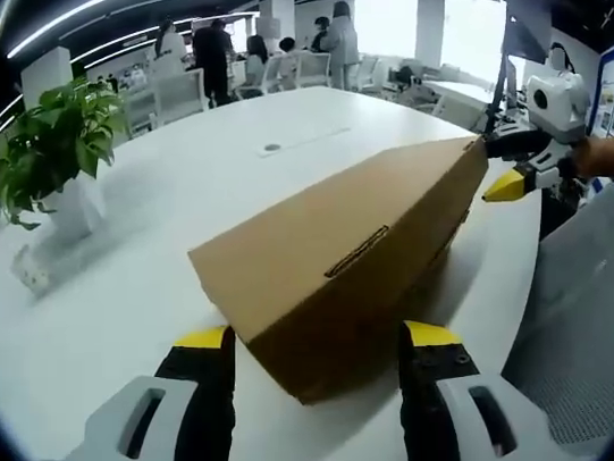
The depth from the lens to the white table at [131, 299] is 26 cm.
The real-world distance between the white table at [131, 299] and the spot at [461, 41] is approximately 526 cm.
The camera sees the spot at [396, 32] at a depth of 342 cm.
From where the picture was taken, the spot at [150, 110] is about 220 cm away.
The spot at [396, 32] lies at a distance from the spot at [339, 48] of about 251 cm.
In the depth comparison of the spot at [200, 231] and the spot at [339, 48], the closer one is the spot at [200, 231].
